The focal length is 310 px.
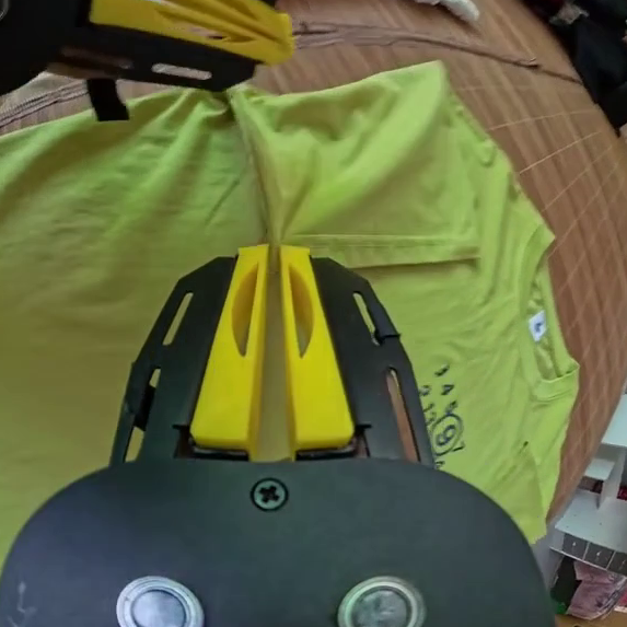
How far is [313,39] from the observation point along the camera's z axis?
0.225 metres

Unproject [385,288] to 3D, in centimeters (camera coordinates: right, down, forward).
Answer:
(5.8, -1.9, 24.2)

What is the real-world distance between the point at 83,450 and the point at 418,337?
10.25 inches

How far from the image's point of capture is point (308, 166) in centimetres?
21.0

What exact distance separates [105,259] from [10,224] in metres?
0.076

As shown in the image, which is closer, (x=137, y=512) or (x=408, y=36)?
(x=137, y=512)

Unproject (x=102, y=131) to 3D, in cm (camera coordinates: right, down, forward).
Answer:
(-14.3, -12.0, 15.3)

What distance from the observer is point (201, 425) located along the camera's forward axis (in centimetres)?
6.5

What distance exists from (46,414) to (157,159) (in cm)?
18.5

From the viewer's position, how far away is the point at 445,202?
10.48 inches

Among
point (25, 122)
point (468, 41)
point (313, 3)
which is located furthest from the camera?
point (468, 41)

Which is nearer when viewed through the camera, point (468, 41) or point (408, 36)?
point (408, 36)

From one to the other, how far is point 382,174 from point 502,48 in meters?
0.497

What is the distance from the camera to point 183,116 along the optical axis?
0.175m

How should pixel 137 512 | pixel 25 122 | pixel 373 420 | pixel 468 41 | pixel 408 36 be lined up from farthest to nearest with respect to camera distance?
pixel 468 41 > pixel 408 36 > pixel 25 122 > pixel 373 420 > pixel 137 512

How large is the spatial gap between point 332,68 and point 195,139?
158 mm

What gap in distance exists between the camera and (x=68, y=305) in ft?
0.499

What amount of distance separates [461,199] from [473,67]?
258 millimetres

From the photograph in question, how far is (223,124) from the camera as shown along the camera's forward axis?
0.616 ft

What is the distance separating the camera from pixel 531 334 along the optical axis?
318 millimetres

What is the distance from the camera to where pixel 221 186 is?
192 millimetres

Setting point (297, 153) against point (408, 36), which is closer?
point (297, 153)

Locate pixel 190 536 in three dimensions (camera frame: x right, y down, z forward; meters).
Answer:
(-0.019, 0.039, 0.043)
